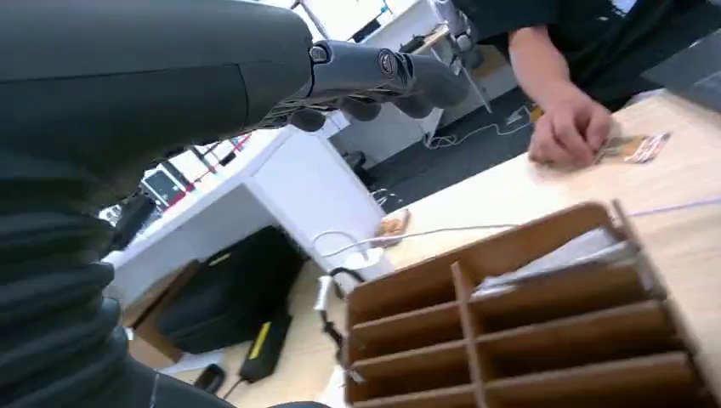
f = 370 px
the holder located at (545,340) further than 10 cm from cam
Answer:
Yes.
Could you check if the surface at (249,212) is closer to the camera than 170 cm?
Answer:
Yes.
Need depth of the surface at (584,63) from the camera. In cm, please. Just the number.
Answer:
66.3
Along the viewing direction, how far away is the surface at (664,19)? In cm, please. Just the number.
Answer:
61.7
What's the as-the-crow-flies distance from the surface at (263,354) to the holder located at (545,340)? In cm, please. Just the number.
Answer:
41.4
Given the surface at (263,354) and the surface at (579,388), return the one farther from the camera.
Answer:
surface at (263,354)
